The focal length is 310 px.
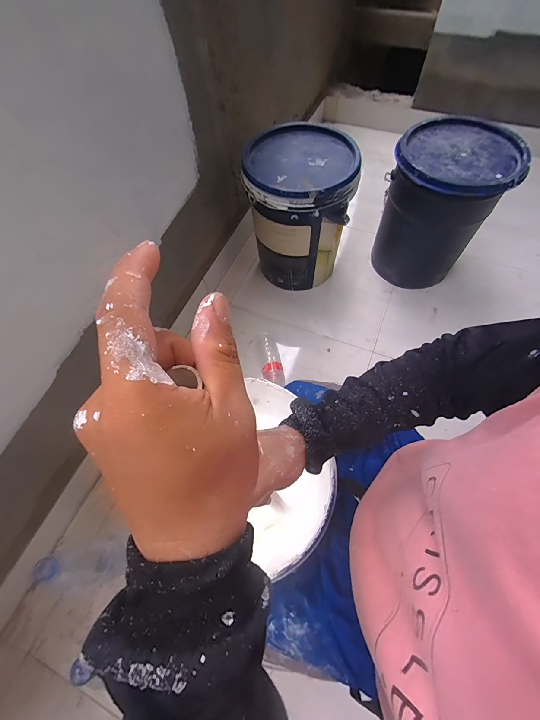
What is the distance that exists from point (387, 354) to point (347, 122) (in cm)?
122.3

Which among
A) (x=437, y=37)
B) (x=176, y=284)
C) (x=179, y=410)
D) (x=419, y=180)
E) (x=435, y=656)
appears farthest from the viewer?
(x=437, y=37)

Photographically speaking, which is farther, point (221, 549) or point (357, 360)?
point (357, 360)

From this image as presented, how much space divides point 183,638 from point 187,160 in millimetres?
870

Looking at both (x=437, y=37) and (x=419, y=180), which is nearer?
(x=419, y=180)

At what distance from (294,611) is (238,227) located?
1.05 metres

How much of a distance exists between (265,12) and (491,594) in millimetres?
1255

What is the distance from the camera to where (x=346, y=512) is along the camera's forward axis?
0.47 meters

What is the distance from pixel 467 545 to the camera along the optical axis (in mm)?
228

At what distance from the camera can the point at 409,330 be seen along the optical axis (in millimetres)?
981

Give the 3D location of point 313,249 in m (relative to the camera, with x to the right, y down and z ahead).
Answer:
(0.126, -0.320, 0.897)

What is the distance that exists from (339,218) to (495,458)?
76.1 centimetres

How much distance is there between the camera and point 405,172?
75.4 cm

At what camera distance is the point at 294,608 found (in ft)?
1.62

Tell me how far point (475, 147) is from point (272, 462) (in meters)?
0.93

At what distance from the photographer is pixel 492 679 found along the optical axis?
0.18 metres

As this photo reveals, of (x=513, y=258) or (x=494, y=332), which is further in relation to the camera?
(x=513, y=258)

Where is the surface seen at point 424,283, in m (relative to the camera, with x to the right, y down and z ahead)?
(0.499, -0.246, 1.002)

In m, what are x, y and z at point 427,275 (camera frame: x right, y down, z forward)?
(0.496, -0.264, 0.975)

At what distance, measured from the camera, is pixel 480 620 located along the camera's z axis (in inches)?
7.83

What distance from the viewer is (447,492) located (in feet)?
0.88

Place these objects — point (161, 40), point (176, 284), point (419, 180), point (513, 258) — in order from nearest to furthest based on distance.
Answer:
1. point (161, 40)
2. point (419, 180)
3. point (176, 284)
4. point (513, 258)

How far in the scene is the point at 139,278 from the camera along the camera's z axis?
133mm
